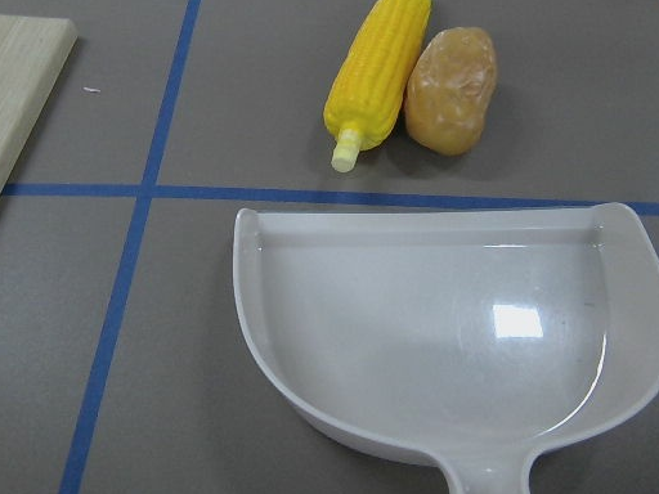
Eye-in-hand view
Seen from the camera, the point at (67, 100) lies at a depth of 438 millimetres.
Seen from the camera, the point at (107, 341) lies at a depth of 339 millimetres.
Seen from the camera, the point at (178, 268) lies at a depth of 365 millimetres.
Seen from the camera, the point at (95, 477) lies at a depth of 301 millimetres.
